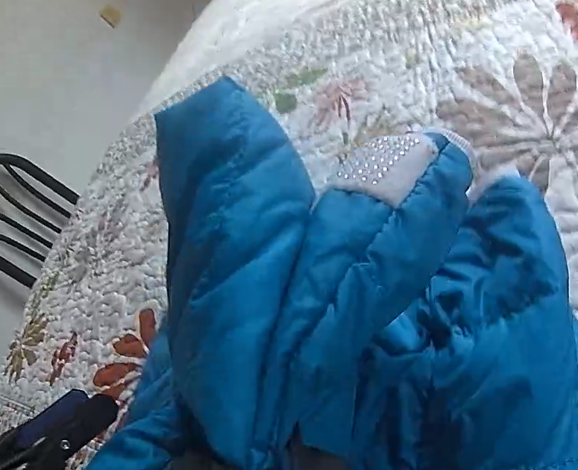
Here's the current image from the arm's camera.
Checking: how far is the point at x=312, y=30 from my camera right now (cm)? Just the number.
64.8
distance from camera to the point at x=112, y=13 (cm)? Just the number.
165.8
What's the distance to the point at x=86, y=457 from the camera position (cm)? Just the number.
37.9
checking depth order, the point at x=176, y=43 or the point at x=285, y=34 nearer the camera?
point at x=285, y=34
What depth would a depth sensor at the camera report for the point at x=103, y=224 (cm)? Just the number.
69.8
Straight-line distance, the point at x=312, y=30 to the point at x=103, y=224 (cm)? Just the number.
44.8
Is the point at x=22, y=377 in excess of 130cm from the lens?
No.
